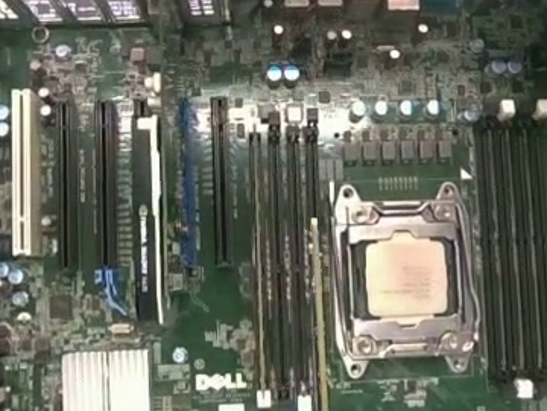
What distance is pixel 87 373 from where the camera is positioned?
0.304 m

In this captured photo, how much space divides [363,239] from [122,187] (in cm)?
13.1

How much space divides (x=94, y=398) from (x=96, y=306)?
0.047 meters

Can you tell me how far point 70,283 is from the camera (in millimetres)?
319

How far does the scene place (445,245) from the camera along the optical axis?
323 mm

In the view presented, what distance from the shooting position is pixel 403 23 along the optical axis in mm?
327

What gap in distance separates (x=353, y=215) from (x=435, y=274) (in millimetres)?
54

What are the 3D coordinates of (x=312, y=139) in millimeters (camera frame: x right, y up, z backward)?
(21, 35, -326)

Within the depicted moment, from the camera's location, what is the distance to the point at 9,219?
0.320 m

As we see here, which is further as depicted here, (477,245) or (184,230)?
(477,245)

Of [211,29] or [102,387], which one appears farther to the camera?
[211,29]

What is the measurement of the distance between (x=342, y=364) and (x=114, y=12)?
0.723 ft

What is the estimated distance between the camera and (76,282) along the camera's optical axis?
1.047 feet

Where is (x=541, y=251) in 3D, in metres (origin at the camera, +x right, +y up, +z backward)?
(0.147, -0.025, -0.324)

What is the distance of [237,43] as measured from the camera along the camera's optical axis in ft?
1.107

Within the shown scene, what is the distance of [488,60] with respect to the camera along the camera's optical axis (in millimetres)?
340

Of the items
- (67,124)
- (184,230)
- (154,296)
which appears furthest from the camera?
(67,124)

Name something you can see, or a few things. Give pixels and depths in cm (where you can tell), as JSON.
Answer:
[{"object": "socket", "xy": [403, 277], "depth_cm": 31.6}, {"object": "ram", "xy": [322, 382]}]
